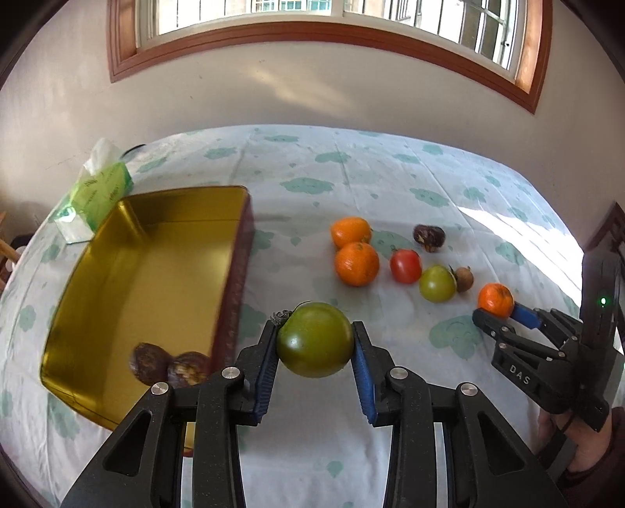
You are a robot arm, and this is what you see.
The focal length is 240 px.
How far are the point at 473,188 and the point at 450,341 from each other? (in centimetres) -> 34.6 centimetres
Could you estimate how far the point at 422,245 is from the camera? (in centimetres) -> The point at 422,245 sits about 25.7 centimetres away.
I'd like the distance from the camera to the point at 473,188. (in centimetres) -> Its depth is about 37.7 centimetres.
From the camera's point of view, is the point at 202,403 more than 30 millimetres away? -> Yes
